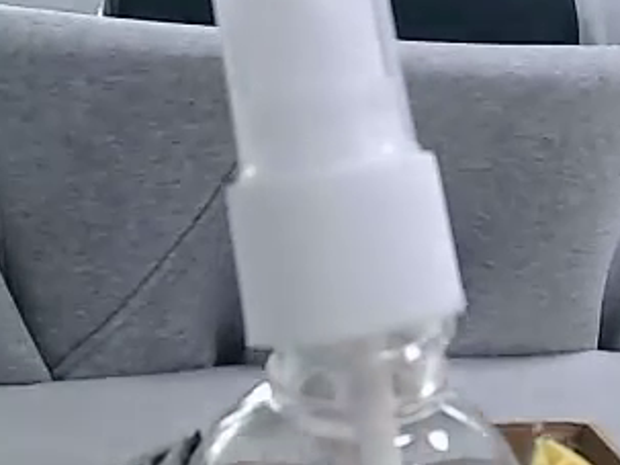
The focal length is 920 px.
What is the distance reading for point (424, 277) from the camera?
9.4cm

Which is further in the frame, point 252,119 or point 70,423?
point 70,423

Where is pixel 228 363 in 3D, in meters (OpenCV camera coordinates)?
(-0.047, 0.075, 0.524)

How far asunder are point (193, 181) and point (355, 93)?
0.387 metres

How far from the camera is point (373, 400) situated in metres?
0.097

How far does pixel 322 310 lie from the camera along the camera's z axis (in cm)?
9.3

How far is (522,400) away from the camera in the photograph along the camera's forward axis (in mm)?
496

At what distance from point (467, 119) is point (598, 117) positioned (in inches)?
2.70

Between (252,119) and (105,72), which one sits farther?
(105,72)

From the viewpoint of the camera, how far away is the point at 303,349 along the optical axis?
3.73 inches

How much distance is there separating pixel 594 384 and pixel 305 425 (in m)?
0.448

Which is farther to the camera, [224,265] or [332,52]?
[224,265]

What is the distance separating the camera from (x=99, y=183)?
46.5 cm

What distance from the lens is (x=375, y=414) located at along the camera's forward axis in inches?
3.81

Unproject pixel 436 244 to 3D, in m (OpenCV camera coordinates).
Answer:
(0.013, 0.001, 0.095)

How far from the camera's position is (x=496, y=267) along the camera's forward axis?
510 mm

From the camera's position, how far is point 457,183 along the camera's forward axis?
0.489 meters

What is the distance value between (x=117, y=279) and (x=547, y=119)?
0.785 ft

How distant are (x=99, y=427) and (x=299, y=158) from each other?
1.289ft

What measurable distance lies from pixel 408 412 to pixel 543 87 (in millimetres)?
401

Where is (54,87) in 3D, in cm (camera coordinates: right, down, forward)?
(-12.2, -6.9, 44.4)
